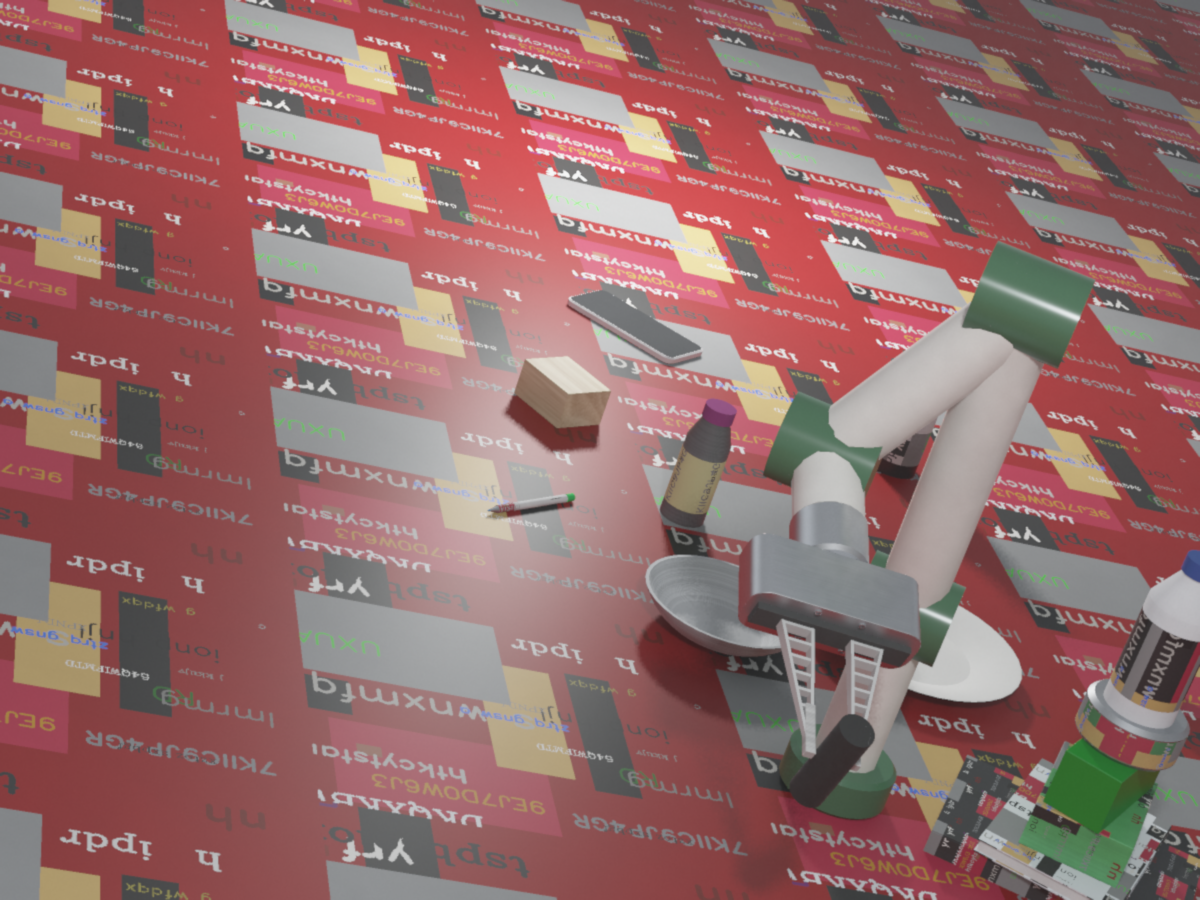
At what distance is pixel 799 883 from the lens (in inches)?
82.33

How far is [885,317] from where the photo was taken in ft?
10.631

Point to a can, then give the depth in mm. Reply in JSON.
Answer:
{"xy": [1128, 734], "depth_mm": 2142}

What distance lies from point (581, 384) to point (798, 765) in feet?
2.027

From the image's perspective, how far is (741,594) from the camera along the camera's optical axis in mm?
1936

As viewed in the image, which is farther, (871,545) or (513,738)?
(871,545)

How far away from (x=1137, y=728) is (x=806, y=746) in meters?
0.395

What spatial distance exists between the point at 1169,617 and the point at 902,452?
2.385ft

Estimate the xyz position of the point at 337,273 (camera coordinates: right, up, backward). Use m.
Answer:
(-0.271, 0.182, -2.853)

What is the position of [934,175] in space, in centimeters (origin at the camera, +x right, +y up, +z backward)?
(45.9, 37.7, -379.7)

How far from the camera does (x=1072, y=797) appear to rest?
2.156m

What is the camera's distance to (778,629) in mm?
1926

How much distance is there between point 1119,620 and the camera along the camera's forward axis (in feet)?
8.829

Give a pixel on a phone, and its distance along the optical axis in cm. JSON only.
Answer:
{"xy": [635, 326], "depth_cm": 295.4}

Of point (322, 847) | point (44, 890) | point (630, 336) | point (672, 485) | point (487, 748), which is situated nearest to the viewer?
point (44, 890)

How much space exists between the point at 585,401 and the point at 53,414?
0.547 meters

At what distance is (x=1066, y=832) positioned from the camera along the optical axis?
7.103 feet

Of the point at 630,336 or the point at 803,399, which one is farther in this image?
the point at 630,336

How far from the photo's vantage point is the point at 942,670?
8.103ft
